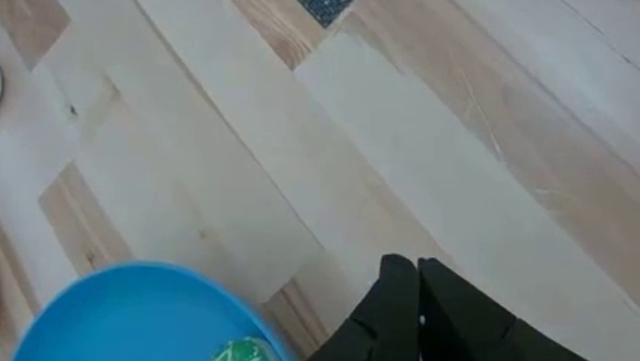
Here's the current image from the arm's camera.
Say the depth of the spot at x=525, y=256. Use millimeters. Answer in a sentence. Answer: From where the picture was taken, the spot at x=525, y=256 is about 194 millimeters away.
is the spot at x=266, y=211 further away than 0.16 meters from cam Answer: Yes
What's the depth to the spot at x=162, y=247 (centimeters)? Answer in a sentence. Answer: Looking through the camera, the spot at x=162, y=247 is about 28 centimeters away.
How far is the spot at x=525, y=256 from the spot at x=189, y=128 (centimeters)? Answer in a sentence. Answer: The segment joining the spot at x=525, y=256 and the spot at x=189, y=128 has a length of 19 centimeters.
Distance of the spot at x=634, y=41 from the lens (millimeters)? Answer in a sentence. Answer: The estimated depth of the spot at x=634, y=41 from the camera is 185 millimeters.
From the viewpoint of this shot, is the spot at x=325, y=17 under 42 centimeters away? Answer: Yes
